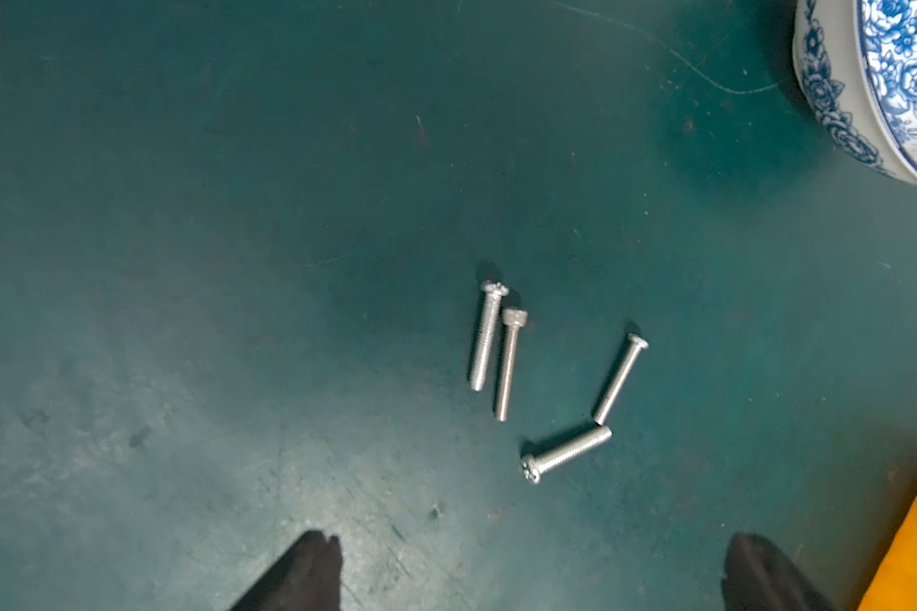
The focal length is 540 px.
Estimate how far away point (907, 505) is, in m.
0.251
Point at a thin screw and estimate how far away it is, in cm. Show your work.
Location: (539, 462)
Opposite edges: (522, 474), (603, 426)
Size in the image = sqrt((603 - 522)^2 + (474 - 426)^2) = 94 px
Physical size ≈ 3.2 cm
Distance from the camera = focal length * physical size / size in the image = 540 * 3.2 / 94 = 18.4 cm
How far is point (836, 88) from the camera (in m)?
0.175
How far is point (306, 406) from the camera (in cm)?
15.9
